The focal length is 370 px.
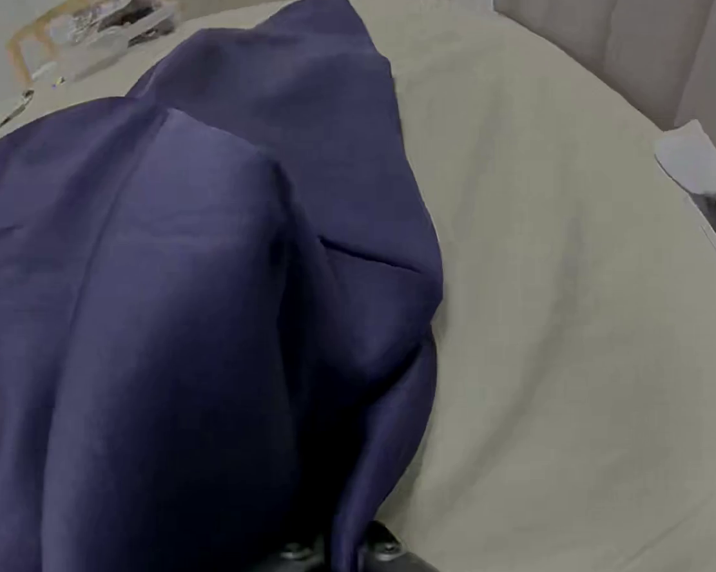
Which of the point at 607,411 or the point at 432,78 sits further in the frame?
the point at 432,78

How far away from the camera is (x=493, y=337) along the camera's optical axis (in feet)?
0.45

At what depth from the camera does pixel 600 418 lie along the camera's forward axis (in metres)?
0.11

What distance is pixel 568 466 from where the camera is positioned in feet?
0.34

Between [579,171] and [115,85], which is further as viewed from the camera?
[115,85]

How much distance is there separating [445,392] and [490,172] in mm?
127

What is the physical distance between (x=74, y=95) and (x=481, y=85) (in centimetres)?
53.5

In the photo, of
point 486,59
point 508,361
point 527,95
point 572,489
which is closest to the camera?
point 572,489

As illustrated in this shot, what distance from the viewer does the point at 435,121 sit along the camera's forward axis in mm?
226

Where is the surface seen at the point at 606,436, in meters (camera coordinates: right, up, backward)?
(0.093, -0.050, -0.107)

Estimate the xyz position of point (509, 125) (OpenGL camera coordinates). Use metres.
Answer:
(0.103, 0.116, -0.231)

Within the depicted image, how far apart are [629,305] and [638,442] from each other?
62mm

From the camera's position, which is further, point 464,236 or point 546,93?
point 546,93

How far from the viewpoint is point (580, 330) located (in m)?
0.13

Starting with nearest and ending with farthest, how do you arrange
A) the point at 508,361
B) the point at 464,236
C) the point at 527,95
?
the point at 508,361, the point at 464,236, the point at 527,95

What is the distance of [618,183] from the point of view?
19.7cm

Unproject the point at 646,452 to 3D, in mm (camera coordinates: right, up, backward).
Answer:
(111, -55, -100)

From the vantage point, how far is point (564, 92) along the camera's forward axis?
29.1cm

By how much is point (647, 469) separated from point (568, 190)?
149 millimetres

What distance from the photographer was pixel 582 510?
0.306 ft

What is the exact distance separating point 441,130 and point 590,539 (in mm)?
225

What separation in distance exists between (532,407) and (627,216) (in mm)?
139

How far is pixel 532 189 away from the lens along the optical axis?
0.18 m
